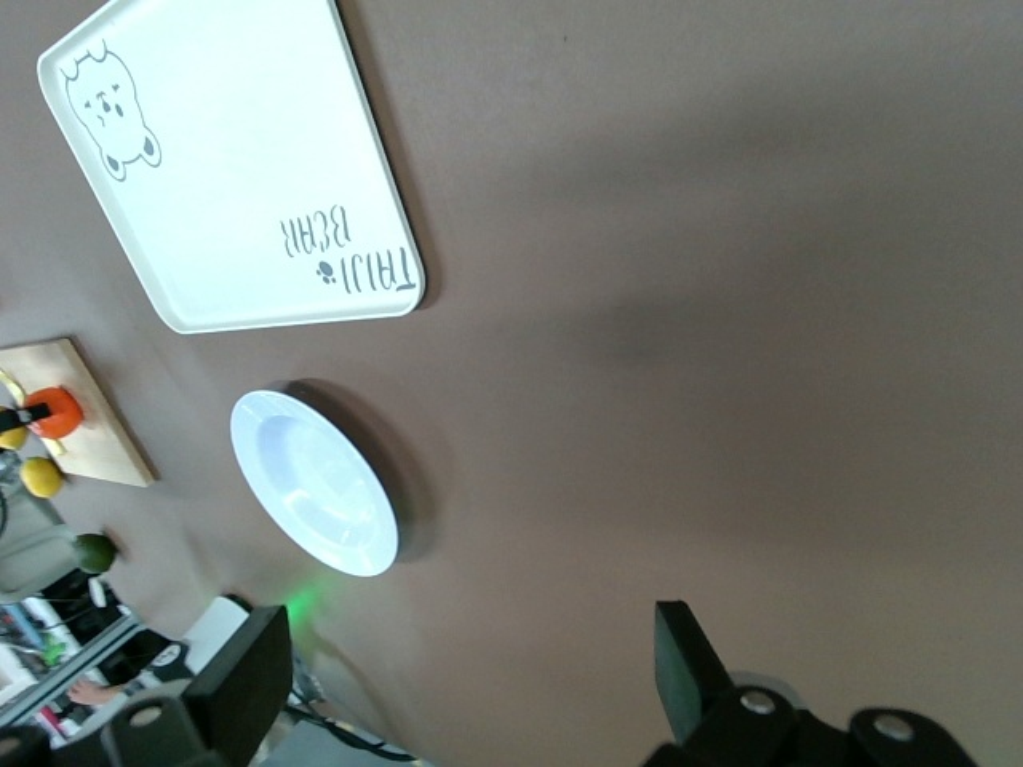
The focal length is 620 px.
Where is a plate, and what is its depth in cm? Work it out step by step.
Position in the image: (315, 483)
Edge pixels: (242, 397), (386, 570)
Span in pixels = √((386 − 242)² + (570 − 397)²) = 225 px
Actual span ≈ 21.8 cm
Distance = focal length × actual span ÷ span in pixels = 620 × 21.8 ÷ 225 = 60.1 cm
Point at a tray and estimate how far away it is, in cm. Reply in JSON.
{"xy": [224, 162], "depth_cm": 49.3}
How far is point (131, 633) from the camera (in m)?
1.500
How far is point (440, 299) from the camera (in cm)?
44.7
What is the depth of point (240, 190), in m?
0.500
